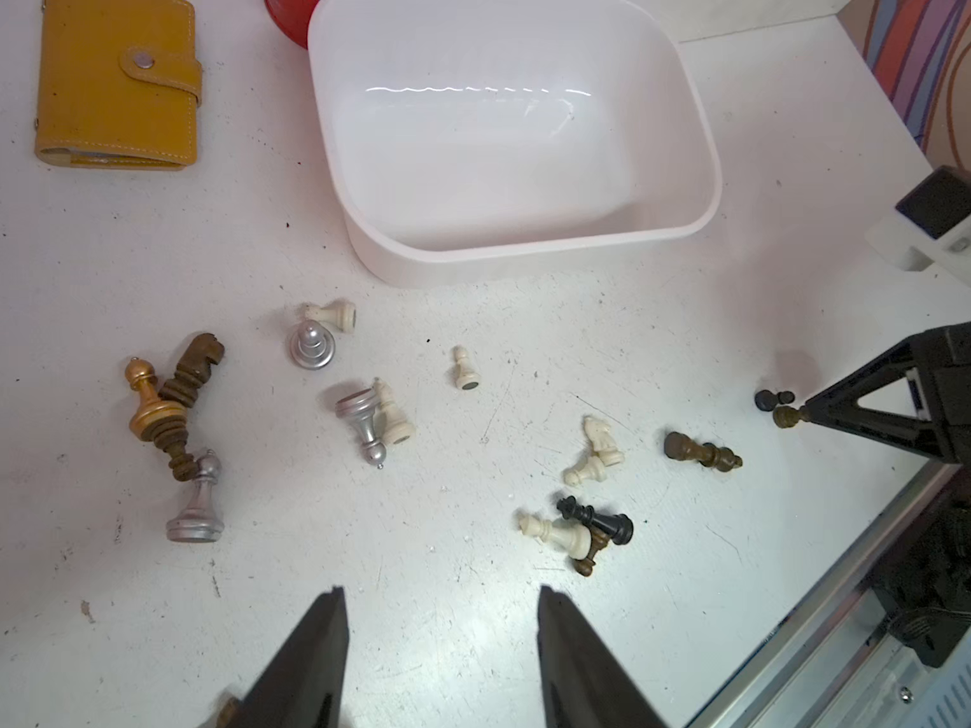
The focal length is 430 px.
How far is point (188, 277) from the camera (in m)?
0.244
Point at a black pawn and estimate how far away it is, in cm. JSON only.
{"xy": [612, 523], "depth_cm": 26.0}
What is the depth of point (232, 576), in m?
0.219
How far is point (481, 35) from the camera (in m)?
0.288
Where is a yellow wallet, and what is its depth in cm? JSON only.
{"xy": [120, 81], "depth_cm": 24.1}
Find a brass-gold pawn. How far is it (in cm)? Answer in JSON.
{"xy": [158, 422], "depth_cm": 20.9}
